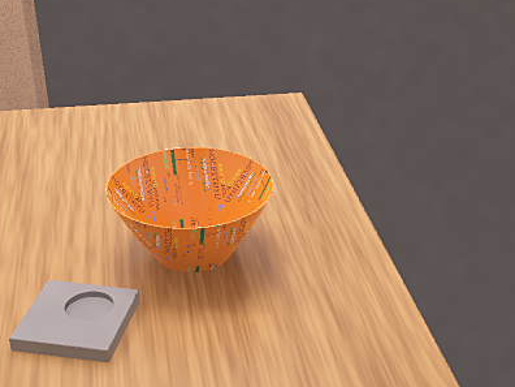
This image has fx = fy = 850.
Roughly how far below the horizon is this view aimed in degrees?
around 30°
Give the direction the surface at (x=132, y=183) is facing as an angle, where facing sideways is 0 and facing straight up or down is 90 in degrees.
around 27°
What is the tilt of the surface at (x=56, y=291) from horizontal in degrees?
around 0°
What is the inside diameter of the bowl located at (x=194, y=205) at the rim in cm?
around 14cm
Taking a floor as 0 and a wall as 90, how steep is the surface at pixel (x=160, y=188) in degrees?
around 61°
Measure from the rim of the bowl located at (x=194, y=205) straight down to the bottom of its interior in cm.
around 6cm
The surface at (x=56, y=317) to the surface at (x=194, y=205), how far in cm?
around 18cm
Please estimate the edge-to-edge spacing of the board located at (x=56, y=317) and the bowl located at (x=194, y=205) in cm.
around 4cm
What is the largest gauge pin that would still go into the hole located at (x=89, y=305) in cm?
around 4cm
